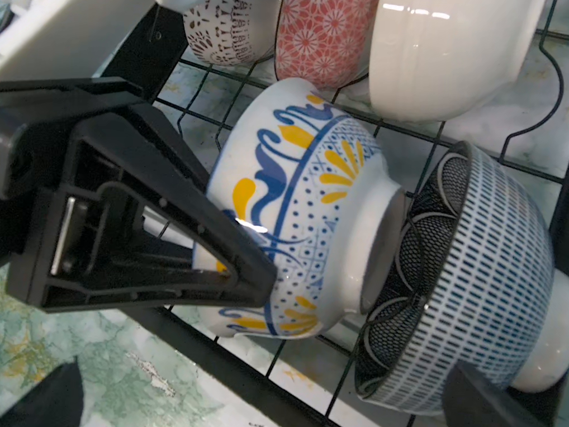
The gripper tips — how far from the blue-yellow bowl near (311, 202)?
Approx. 2.5 in
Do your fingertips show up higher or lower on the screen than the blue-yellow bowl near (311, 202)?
Lower
